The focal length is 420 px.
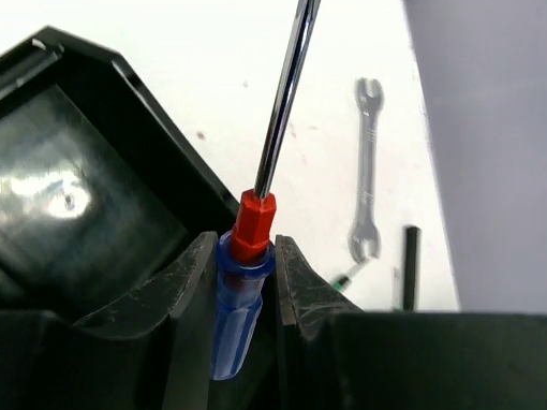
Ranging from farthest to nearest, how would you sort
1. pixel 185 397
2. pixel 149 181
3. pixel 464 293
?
pixel 464 293 → pixel 149 181 → pixel 185 397

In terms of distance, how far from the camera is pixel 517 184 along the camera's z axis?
617mm

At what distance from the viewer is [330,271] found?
0.465 metres

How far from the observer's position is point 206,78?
1.192 feet

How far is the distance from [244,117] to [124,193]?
0.138 meters

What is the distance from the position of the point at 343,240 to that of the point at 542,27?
38.3 cm

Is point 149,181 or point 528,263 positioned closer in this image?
point 149,181

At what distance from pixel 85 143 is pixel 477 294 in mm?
657

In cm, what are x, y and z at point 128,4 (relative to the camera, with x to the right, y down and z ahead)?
(-11.2, -15.4, 31.7)

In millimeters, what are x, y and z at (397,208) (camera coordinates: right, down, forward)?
(162, 5, 557)

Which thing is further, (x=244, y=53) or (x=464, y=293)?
(x=464, y=293)

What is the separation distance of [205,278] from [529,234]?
648 mm

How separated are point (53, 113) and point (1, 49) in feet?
0.157

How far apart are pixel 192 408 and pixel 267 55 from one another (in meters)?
0.371

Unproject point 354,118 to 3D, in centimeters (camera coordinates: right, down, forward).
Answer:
(9.6, -10.3, 50.3)

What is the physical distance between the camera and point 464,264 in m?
0.707

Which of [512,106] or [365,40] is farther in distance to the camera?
[512,106]

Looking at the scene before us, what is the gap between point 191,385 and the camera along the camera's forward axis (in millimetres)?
95

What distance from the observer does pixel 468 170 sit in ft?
2.162

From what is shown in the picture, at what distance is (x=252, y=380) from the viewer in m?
0.383

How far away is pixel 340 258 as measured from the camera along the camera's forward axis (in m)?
0.475

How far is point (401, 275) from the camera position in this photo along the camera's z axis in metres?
0.557

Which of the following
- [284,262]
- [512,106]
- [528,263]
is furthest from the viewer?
[528,263]
